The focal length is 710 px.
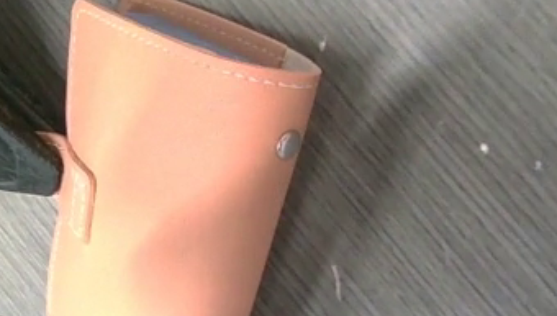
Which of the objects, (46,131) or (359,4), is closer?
(359,4)

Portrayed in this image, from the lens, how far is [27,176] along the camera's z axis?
197mm

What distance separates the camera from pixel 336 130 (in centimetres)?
18.4

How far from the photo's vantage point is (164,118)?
0.164 metres

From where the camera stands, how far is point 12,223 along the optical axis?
0.789ft

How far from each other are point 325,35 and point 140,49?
0.046m

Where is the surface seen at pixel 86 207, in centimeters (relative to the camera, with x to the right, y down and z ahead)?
(-5.1, 1.3, 18.4)

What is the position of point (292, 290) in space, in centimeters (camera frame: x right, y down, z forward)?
(0.4, 3.7, 19.8)

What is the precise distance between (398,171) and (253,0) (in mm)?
56

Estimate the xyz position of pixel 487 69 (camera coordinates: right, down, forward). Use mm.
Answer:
(44, -18, 167)

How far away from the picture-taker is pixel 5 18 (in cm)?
22.2

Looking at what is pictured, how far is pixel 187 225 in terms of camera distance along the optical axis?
0.167m

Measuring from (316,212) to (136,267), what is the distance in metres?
0.049

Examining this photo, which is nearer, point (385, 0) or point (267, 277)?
point (385, 0)

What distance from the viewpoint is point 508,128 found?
0.167m

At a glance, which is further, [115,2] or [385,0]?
[115,2]

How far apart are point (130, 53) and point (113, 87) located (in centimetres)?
1.0

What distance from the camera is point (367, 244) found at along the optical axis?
0.187m

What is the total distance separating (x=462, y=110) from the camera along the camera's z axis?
17.1 cm

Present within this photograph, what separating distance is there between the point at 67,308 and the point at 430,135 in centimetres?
11.0
